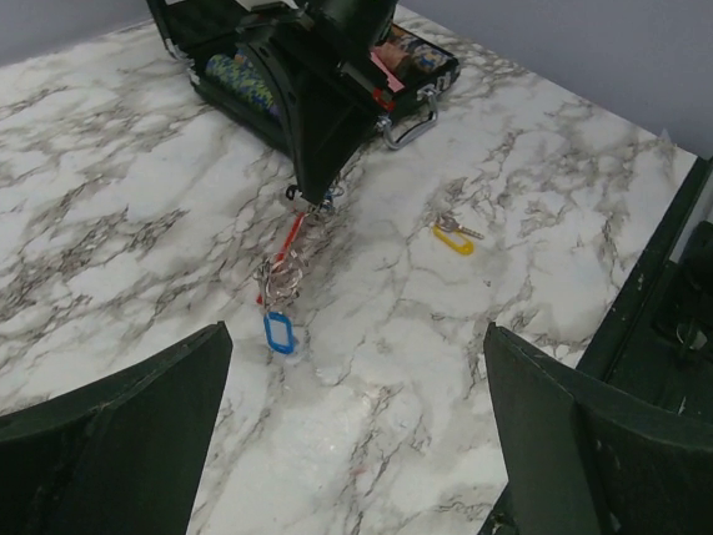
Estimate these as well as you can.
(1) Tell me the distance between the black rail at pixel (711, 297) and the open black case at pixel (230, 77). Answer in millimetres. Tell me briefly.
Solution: 565 mm
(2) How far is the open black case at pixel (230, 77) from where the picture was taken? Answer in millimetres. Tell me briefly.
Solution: It's 562 mm away.
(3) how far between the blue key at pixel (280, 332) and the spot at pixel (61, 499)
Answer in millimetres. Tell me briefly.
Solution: That's roughly 338 mm.
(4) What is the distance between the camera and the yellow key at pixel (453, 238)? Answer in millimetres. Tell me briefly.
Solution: It's 503 mm away.
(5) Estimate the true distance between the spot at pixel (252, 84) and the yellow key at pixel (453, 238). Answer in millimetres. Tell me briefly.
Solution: Roughly 282 mm.
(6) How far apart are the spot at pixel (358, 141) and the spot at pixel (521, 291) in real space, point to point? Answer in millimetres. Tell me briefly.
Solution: It's about 223 mm.
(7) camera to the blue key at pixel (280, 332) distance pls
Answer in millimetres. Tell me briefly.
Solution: 410 mm or so.
